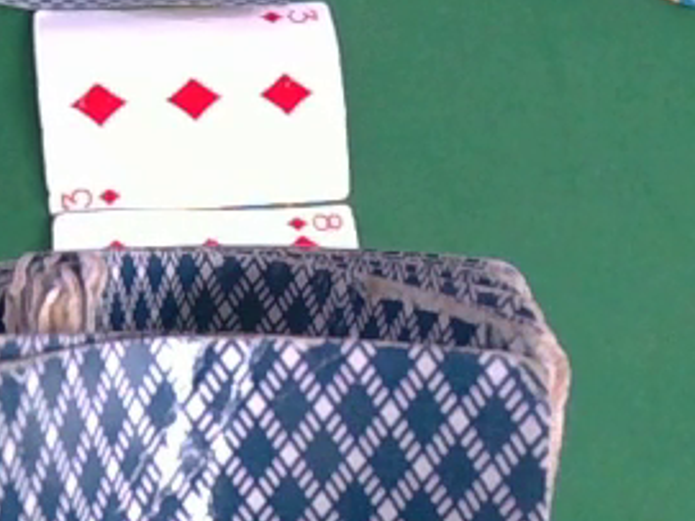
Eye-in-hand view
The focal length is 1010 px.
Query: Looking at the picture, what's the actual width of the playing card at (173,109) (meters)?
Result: about 0.055 m
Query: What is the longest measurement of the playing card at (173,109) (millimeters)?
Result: about 86 mm
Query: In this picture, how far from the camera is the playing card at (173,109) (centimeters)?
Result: about 27.9 cm
